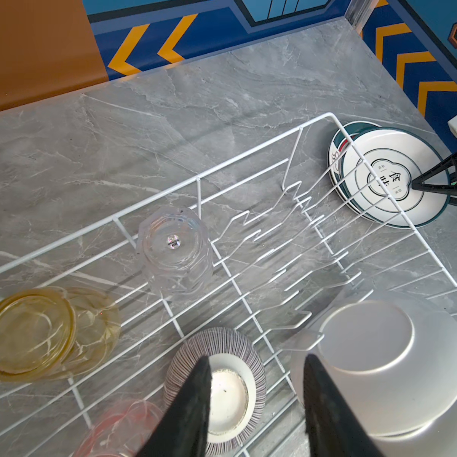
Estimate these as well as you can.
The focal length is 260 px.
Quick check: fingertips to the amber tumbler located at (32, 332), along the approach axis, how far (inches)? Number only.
3.1

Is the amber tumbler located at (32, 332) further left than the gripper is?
yes

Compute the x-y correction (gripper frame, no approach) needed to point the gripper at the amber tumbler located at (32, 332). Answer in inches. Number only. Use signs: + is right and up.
-6.7, -2.7

